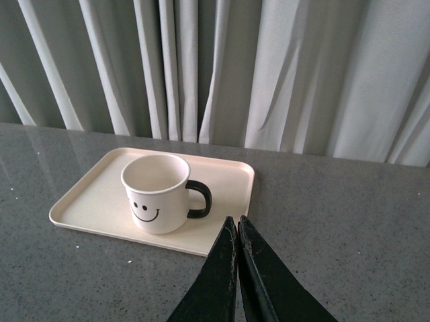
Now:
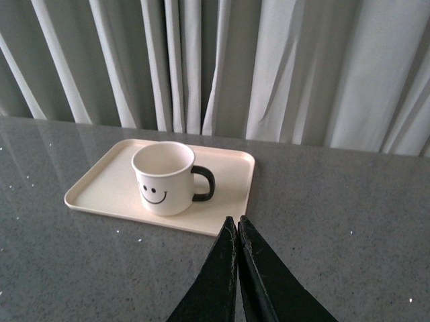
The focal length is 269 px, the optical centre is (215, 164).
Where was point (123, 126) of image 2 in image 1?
[116, 133]
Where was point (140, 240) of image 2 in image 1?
[129, 262]
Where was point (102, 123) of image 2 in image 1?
[94, 130]
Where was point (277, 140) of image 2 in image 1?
[277, 149]
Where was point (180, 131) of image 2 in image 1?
[176, 138]
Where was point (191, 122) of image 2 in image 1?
[187, 129]
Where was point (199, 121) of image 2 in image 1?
[195, 129]
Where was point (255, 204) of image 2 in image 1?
[255, 221]
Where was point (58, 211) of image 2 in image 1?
[42, 228]
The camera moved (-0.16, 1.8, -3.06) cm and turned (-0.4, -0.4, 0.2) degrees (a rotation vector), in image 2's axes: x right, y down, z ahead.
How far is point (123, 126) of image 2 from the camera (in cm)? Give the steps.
Same point in image 1: (116, 133)
Lens distortion: small
With the camera's turn undone = (116, 133) rotated by (0.4, 0.4, -0.2) degrees = (118, 132)
Disparity in y = 132 - 126 = 6 px, too small to triangulate
Estimated depth ≈ 69.6 cm
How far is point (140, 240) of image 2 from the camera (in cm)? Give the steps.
Same point in image 1: (129, 262)
Lens distortion: small
With the camera's turn undone = (129, 262) rotated by (0.4, 0.4, -0.2) degrees = (132, 260)
Disparity in y = 260 - 240 = 20 px
Pixels from centre = 260 - 164 = 96 px
Depth = (focal length × move down - pixels from centre × move ahead) / disparity = (269 × 1.8 - 96 × (-3.06)) / 20 = (484.2 - (-293.76)) / 20 = 777.96 / 20 = 38.9 cm
